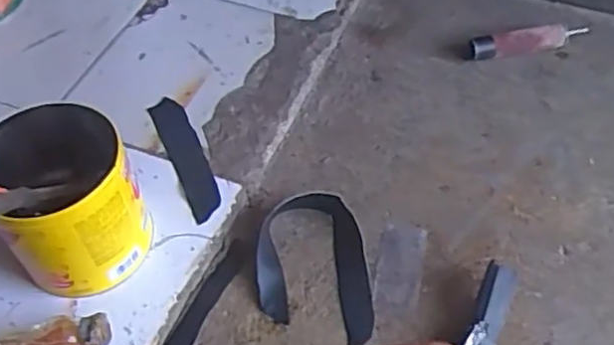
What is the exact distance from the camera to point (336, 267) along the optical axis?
780 millimetres

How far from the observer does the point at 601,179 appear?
2.678ft

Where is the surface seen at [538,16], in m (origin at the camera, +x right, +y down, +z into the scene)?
(0.325, -0.219, 0.963)

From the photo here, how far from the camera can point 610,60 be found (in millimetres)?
927

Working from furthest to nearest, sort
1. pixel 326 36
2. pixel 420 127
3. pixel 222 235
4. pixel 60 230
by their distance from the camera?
pixel 326 36 → pixel 420 127 → pixel 222 235 → pixel 60 230

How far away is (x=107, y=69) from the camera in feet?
3.10

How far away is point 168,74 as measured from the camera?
93.4 centimetres

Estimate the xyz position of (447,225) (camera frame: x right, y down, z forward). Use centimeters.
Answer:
(16.1, 6.1, 79.4)

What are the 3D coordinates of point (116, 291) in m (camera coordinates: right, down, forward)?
(-0.204, 0.128, 0.744)

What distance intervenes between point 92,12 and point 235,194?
39.9 centimetres

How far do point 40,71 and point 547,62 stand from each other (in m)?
0.69

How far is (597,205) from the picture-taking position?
799 millimetres

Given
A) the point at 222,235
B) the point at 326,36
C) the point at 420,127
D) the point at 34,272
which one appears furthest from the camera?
the point at 326,36

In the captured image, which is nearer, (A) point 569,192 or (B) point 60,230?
(B) point 60,230

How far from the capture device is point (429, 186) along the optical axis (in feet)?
2.70

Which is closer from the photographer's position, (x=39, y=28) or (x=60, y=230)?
(x=60, y=230)

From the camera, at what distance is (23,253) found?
0.69 metres

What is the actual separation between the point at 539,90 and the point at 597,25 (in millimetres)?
158

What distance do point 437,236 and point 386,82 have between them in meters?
0.25

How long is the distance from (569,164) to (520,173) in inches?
2.41

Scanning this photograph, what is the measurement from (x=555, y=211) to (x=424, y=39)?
320 millimetres

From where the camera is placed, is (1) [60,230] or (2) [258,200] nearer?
(1) [60,230]

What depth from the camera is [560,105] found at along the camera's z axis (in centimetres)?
88.3
